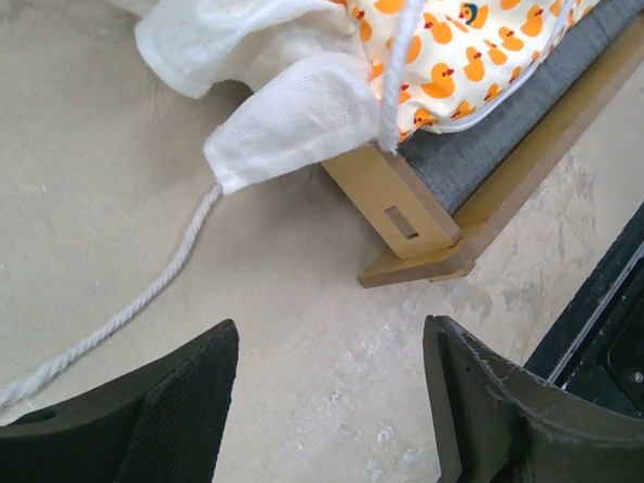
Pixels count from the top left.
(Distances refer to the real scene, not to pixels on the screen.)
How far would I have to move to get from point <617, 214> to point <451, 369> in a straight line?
roughly 40.1 centimetres
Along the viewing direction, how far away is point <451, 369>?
About 11.9 centimetres.
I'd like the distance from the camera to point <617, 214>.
Estimated at 42.5 centimetres.
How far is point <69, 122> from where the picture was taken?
It's roughly 27.0 centimetres from the lens.
